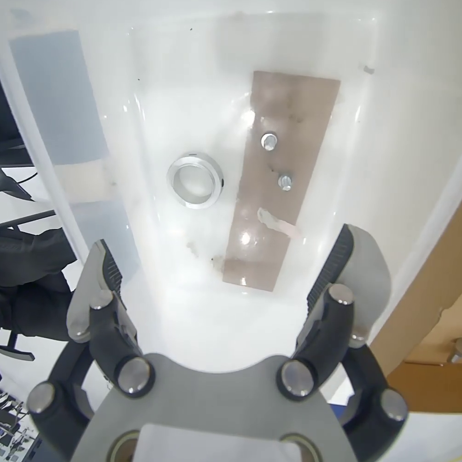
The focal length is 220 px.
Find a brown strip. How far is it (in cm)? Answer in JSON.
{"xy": [298, 103], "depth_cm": 15.9}
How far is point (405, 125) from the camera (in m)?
0.15
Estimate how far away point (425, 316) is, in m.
0.18
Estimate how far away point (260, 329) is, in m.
0.31
